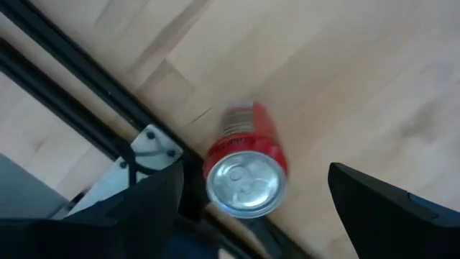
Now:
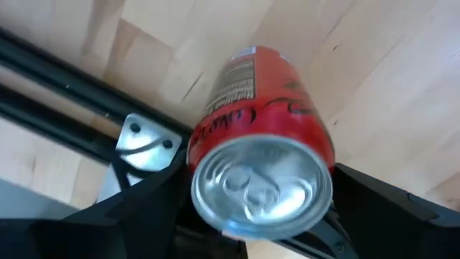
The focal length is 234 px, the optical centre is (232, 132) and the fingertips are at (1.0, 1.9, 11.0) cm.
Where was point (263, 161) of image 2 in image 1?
[251, 167]
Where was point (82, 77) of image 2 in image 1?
[120, 89]
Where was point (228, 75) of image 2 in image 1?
[235, 116]
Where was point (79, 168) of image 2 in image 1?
[83, 156]
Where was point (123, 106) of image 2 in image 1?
[145, 118]
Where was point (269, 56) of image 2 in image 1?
[260, 110]
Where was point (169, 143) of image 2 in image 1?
[172, 153]
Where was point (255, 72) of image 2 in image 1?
[253, 119]
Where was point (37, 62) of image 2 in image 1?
[91, 70]
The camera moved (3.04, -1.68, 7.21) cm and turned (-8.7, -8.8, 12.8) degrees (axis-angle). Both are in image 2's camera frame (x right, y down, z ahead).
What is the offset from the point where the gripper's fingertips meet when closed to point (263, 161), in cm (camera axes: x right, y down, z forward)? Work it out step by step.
In image 1: (251, 167)
Lens distortion: small
Without the rotation = (251, 167) rotated by (8.7, 8.8, -12.8) degrees = (291, 123)
Disparity in y = 123 - 161 = -38 px
Pixels from centre = 123 - 132 = -9 px
Depth = (focal length · move down - pixels from centre · move ahead) / disparity = (234 · (-1.68) - (-9) · 7.21) / (-38) = (-393.12 - (-64.89)) / (-38) = -328.23 / (-38) = 8.6 cm
Right of the camera = (x - centre x) · depth / focal length = (263 - 232) · 8.6 / 234 = 1.1 cm
Down from the camera = (y - centre y) · depth / focal length = (161 - 132) · 8.6 / 234 = 1.1 cm
From the fingertips = (right, down, depth) - fingertips = (1.1, 1.1, 8.6) - (1.0, 1.9, 11.0) = (0.1, -0.8, -2.4) cm
Between the fingers? maybe
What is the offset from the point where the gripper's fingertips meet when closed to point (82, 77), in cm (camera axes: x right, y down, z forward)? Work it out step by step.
In image 1: (120, 89)
Lens distortion: small
Without the rotation = (120, 89) rotated by (8.7, 8.8, -12.8) degrees = (148, 77)
Disparity in x = 148 - 82 = 66 px
Pixels from centre = 148 - 232 = -84 px
Depth = (focal length · move right - pixels from centre · move ahead) / disparity = (234 · 3.04 - (-84) · 7.21) / 66 = (711.36 - (-605.64)) / 66 = 1317 / 66 = 20.0 cm
Right of the camera ≈ -13.0 cm
Down from the camera ≈ -4.7 cm
From the fingertips = (right, down, depth) - fingertips = (-13.0, -4.7, 20.0) - (1.0, 1.9, 11.0) = (-14.0, -6.6, 9.0) cm
Between the fingers? no
